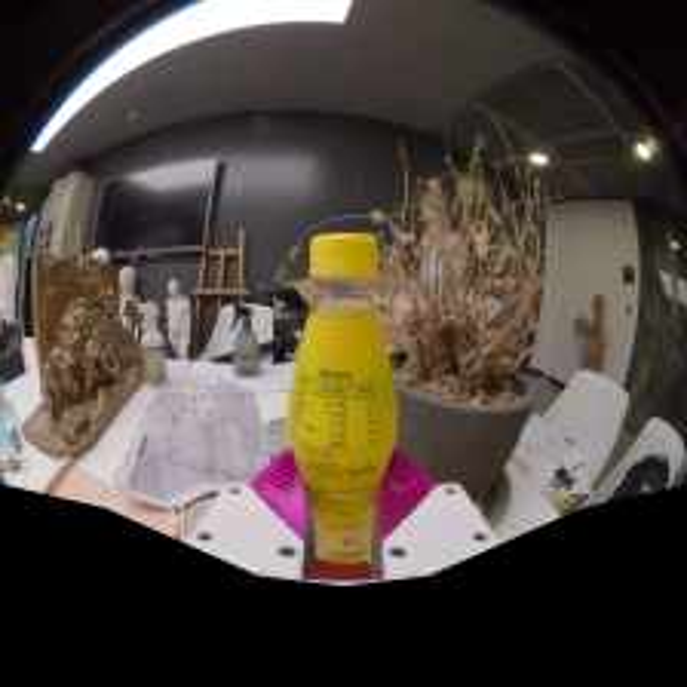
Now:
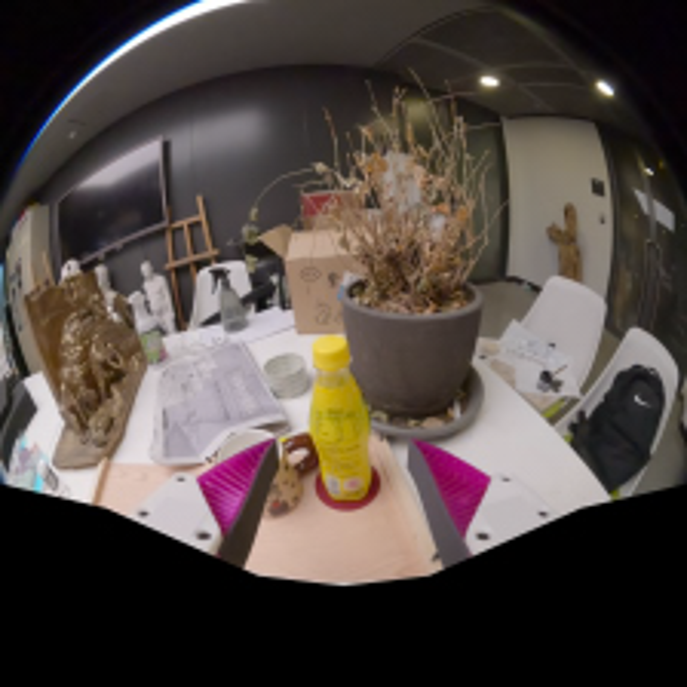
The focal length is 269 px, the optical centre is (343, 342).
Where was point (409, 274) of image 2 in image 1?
[462, 354]
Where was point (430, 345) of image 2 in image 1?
[476, 442]
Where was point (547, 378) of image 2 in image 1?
[562, 476]
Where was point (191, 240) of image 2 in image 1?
[224, 273]
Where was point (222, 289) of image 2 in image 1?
[241, 329]
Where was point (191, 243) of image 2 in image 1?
[224, 276]
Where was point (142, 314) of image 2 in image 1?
[151, 328]
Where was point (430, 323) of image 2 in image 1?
[481, 416]
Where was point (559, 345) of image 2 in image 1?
[577, 441]
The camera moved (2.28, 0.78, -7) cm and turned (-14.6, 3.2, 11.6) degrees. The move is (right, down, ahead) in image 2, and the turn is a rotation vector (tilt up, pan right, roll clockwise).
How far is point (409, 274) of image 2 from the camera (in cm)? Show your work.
Match in image 1: (462, 354)
Lens distortion: too large to triangulate
Estimated depth ~ 36.8 cm
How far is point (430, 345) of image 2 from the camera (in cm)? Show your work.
Match in image 1: (476, 442)
Lens distortion: too large to triangulate
Estimated depth ~ 33.4 cm
